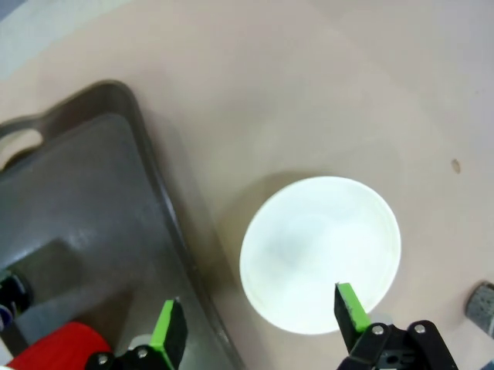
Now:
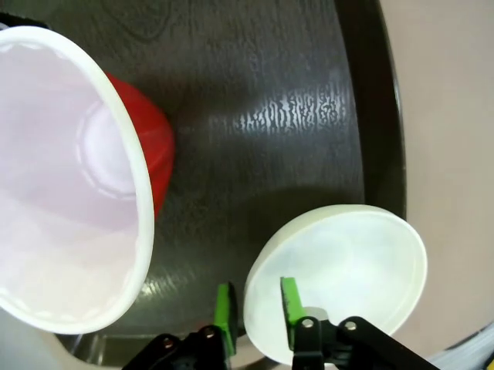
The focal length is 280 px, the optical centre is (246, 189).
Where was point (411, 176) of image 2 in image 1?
[272, 351]
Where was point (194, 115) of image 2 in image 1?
[114, 333]
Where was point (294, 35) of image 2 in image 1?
[156, 288]
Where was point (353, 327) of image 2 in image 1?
on the gripper
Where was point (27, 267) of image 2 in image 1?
out of view
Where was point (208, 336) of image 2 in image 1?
on the gripper
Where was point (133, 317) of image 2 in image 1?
out of view
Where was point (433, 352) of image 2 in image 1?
out of view
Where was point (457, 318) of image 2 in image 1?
out of view
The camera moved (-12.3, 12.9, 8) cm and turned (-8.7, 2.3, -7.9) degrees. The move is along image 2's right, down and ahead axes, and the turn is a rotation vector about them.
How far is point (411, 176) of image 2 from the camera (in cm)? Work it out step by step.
Match in image 1: (272, 351)
Lens distortion: too large to triangulate
Depth ≈ 17.9 cm
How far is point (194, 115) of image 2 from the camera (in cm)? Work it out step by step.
Match in image 1: (114, 333)
Lens distortion: too large to triangulate
Depth ≈ 15.8 cm
